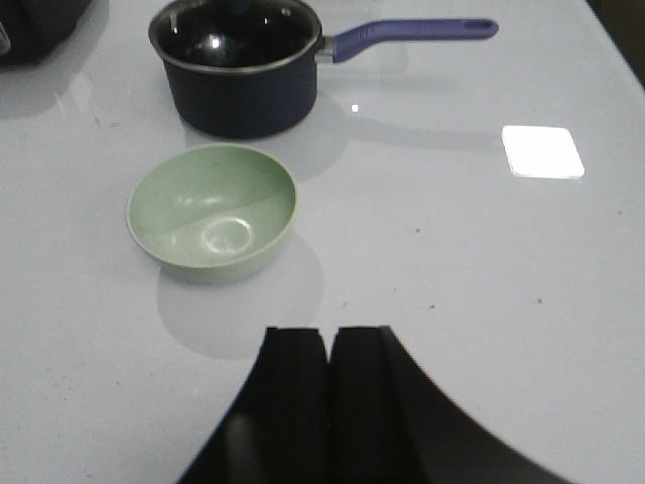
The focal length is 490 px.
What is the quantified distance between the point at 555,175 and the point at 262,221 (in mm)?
296

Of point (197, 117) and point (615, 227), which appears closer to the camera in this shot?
point (615, 227)

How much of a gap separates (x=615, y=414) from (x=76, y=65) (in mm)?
655

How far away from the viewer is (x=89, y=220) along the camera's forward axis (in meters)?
0.455

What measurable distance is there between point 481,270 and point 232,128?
28.0 cm

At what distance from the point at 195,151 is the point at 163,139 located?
0.110 meters

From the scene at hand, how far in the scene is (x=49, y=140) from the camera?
0.521 metres

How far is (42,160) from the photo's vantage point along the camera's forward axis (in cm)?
50.1

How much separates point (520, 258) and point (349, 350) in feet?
1.215

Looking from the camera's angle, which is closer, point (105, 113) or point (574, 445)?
point (574, 445)

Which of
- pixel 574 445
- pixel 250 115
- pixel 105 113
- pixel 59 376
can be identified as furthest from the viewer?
pixel 105 113

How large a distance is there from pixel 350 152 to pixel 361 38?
0.372ft

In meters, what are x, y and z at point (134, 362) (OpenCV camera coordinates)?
(-0.136, 0.097, 0.368)

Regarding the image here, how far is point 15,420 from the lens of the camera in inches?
13.37

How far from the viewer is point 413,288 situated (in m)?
0.412

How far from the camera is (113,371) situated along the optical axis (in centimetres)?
36.3

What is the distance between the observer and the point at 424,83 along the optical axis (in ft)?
1.968

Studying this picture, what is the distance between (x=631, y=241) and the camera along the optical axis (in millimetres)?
449

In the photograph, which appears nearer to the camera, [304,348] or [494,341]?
[304,348]

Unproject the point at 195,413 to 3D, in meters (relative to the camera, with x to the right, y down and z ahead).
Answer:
(-0.086, 0.127, 0.345)

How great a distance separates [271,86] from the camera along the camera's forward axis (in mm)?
480

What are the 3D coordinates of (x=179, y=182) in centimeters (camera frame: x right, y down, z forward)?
(-12.6, -4.4, 44.8)

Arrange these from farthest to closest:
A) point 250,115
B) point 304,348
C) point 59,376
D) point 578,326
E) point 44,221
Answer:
point 250,115 → point 44,221 → point 578,326 → point 59,376 → point 304,348
